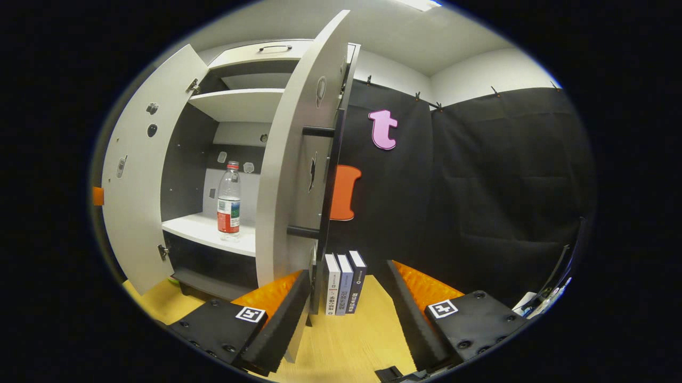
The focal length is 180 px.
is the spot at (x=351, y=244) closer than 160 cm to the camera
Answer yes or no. Yes
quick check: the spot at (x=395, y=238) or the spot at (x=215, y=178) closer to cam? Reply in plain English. The closer one is the spot at (x=215, y=178).
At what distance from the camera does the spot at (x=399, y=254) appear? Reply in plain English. Estimated at 92.0 cm.
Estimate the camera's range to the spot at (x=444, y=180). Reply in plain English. Roughly 88.0 cm from the viewpoint.
